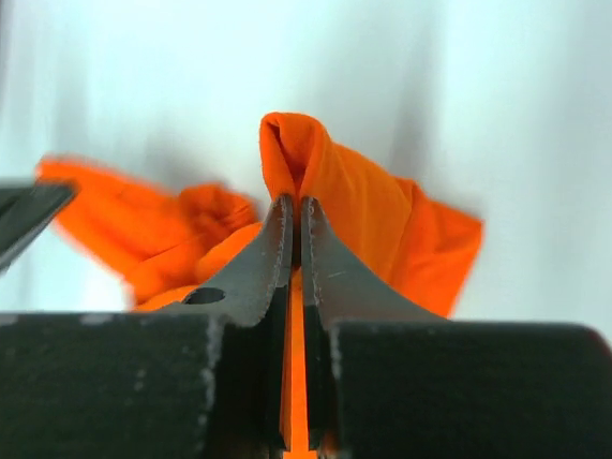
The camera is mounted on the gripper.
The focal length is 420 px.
the surface at 1,163 depth value: 47.1 centimeters
the surface at 87,158/the surface at 476,222 farther from lens: the surface at 87,158
depth reading for the surface at 66,252: 43.6 centimeters
the surface at 479,8 camera depth: 29.7 centimeters
dist the surface at 1,163 to the surface at 87,158: 14.1 centimeters
the surface at 388,3 depth value: 32.4 centimeters
the surface at 241,122 distance from lens: 36.4 centimeters
